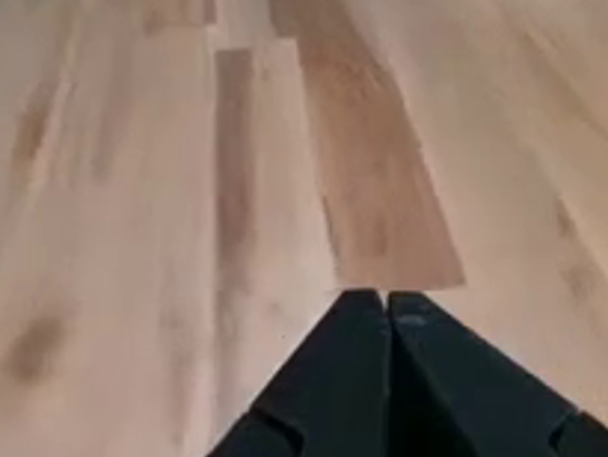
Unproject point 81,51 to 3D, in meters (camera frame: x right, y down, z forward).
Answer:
(-0.131, -0.104, 0.564)

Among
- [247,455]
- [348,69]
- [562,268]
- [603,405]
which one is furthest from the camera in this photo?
[348,69]

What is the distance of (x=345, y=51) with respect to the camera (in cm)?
50.1

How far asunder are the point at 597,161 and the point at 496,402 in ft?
1.053

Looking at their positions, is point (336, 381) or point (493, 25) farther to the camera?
point (493, 25)

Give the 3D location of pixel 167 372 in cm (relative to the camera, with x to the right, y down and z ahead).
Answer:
(-4.5, 4.7, 32.6)

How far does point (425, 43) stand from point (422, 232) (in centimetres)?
16.3

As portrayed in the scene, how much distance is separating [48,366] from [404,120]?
189 mm

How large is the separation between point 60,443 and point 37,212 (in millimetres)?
145

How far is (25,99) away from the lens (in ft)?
1.714

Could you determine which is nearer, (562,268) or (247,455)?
(247,455)

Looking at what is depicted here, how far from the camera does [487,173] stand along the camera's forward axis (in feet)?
1.273

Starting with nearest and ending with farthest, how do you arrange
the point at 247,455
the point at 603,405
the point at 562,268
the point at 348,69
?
1. the point at 247,455
2. the point at 603,405
3. the point at 562,268
4. the point at 348,69

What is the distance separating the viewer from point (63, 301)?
0.369 m

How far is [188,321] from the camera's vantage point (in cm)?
34.6

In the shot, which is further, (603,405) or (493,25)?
(493,25)

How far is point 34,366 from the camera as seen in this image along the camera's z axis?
1.118ft

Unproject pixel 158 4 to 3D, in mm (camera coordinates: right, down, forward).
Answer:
(-92, -142, 606)

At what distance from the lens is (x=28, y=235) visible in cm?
41.1

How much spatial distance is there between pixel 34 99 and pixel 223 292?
0.728 feet

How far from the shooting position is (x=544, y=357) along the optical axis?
0.999ft

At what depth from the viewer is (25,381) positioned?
33.6 cm

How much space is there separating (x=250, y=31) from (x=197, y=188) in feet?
0.520
